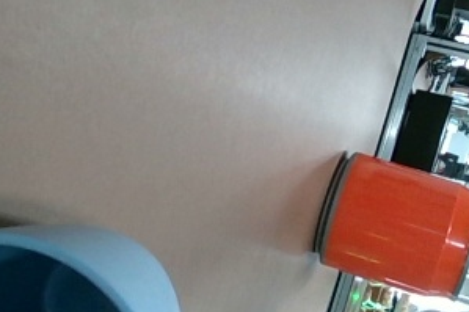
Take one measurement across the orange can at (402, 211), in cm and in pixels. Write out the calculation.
Actual size ~ 17.0 cm
Edges: (381, 282), (415, 168)
Size in pixels = sqrt((415 - 381)**2 + (282 - 168)**2) = 119 px
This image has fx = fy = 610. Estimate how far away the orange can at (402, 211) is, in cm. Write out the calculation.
Depth = focal length * actual size / size in pixels = 610 * 17.0 / 119 = 87.1 cm
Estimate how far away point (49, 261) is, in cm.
21.9
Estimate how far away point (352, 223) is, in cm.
84.7
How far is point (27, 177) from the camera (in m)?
0.21
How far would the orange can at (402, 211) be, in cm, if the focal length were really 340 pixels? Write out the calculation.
Depth = focal length * actual size / size in pixels = 340 * 17.0 / 119 = 48.6 cm
